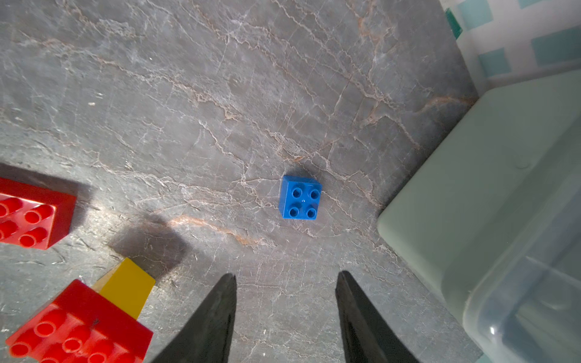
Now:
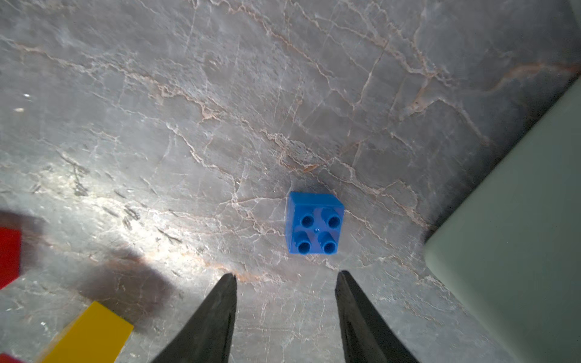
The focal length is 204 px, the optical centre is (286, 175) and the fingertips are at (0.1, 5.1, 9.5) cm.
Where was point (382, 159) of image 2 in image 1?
[348, 155]
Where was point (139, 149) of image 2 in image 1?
[176, 137]
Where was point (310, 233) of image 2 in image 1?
[298, 203]
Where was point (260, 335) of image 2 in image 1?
[255, 290]
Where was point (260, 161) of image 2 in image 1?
[264, 151]
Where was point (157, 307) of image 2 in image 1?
[176, 264]
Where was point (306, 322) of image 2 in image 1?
[291, 280]
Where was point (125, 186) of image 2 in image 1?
[163, 165]
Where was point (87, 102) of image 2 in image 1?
[143, 101]
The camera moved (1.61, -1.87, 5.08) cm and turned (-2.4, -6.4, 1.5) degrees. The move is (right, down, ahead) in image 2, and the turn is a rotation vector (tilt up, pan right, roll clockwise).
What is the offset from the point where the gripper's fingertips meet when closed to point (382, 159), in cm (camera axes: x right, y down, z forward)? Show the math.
In image 1: (348, 155)
Lens distortion: small
Without the rotation = (348, 155) rotated by (2.4, 6.4, -1.5) degrees = (374, 143)
Parallax in y = 143 − 159 = -16 px
Pixels from centre = 143 − 175 = -32 px
Depth = (focal length × move down − pixels from centre × move ahead) / parallax = (204 × (-1.87) − (-32) × 5.08) / (-16) = (-381.48 − (-162.56)) / (-16) = -218.92 / (-16) = 13.7 cm
Right of the camera = (x − centre x) × depth / focal length = (382 − 286) × 13.7 / 204 = 6.4 cm
Down from the camera = (y − centre y) × depth / focal length = (159 − 175) × 13.7 / 204 = -1.1 cm
Offset = (right, down, depth) − fingertips = (6.4, -1.1, 13.7) − (0.1, 5.1, 9.5) = (6.3, -6.2, 4.2) cm
If I closed now, would that point be between the fingertips? no
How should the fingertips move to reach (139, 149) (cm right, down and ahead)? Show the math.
In image 1: (176, 137)
Lens distortion: small
Without the rotation = (176, 137) rotated by (2.4, 6.4, -1.5) degrees = (202, 133)
Parallax in x = 202 − 139 = 63 px
Pixels from centre = 202 − 286 = -84 px
Depth = (focal length × move right − pixels from centre × move ahead) / parallax = (204 × 1.61 − (-84) × 5.08) / 63 = (328.44 − (-426.72)) / 63 = 755.16 / 63 = 12.0 cm
Right of the camera = (x − centre x) × depth / focal length = (139 − 286) × 12.0 / 204 = -8.6 cm
Down from the camera = (y − centre y) × depth / focal length = (149 − 175) × 12.0 / 204 = -1.5 cm
Offset = (right, down, depth) − fingertips = (-8.6, -1.5, 12.0) − (0.1, 5.1, 9.5) = (-8.7, -6.6, 2.5) cm
If I closed now, would that point be between the fingertips? no
